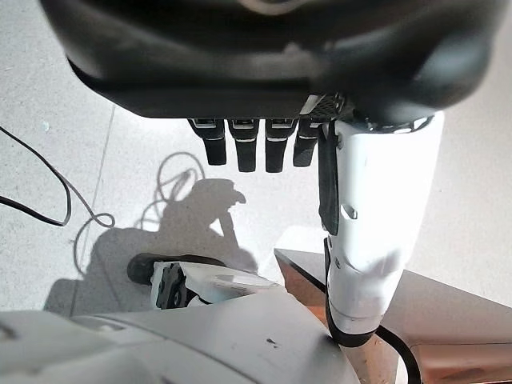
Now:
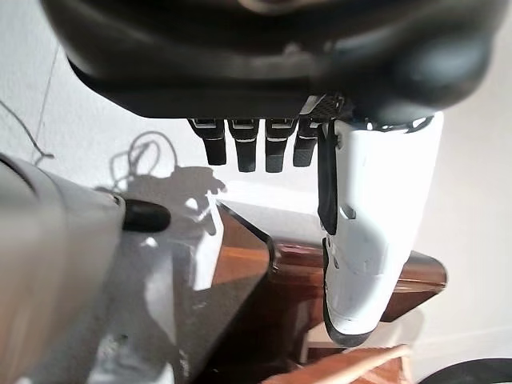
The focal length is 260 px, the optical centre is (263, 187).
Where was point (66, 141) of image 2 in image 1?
[124, 196]
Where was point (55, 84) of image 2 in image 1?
[113, 139]
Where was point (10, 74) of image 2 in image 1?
[71, 133]
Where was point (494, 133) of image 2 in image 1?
out of view
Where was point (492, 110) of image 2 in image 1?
out of view
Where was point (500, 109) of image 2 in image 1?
out of view
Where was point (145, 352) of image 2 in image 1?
out of view
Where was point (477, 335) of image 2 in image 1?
out of view
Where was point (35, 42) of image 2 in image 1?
[94, 100]
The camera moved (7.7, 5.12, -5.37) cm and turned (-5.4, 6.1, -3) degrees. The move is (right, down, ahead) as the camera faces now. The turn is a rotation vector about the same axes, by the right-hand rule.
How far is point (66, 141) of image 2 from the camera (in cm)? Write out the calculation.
Match in image 1: (124, 196)
Lens distortion: small
With the camera's turn undone = (124, 196) rotated by (5.4, -6.1, 3) degrees = (86, 163)
Disparity in y = 163 - 141 = 22 px
Pixels from centre = 163 - 187 = -24 px
Depth = (focal length × move down - pixels from centre × move ahead) / disparity = (260 × 5.12 - (-24) × (-5.37)) / 22 = (1331.2 - 128.88) / 22 = 1202.32 / 22 = 54.7 cm
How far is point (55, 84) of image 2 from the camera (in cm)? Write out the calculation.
Match in image 1: (113, 139)
Lens distortion: small
With the camera's turn undone = (113, 139) rotated by (5.4, -6.1, 3) degrees = (73, 99)
Disparity in x = 73 - 55 = 18 px
Pixels from centre = 73 - 263 = -190 px
Depth = (focal length × move right - pixels from centre × move ahead) / disparity = (260 × 7.7 - (-190) × (-5.37)) / 18 = (2002 - 1020.3) / 18 = 981.7 / 18 = 54.5 cm
